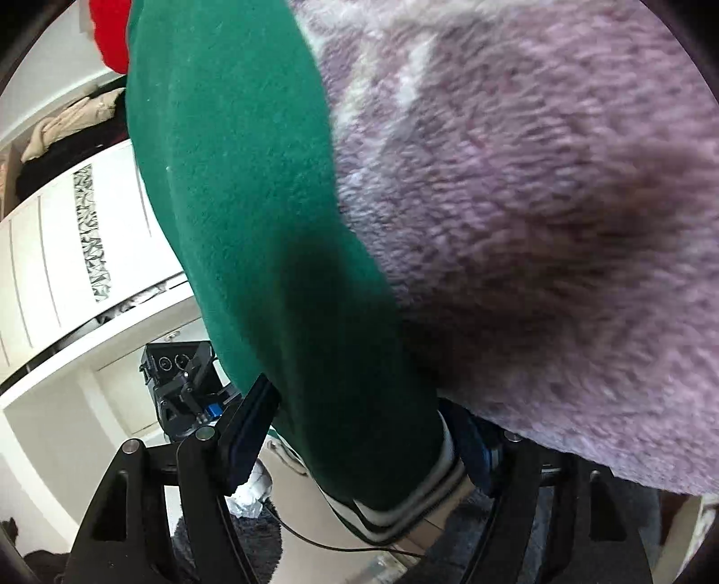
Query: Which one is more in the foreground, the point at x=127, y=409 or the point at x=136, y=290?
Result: The point at x=136, y=290 is nearer the lens.
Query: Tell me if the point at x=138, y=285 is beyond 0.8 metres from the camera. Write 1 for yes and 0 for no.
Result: 1
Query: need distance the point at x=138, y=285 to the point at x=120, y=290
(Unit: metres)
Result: My estimate is 0.13 metres.
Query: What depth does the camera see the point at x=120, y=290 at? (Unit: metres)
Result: Estimated at 1.18 metres.
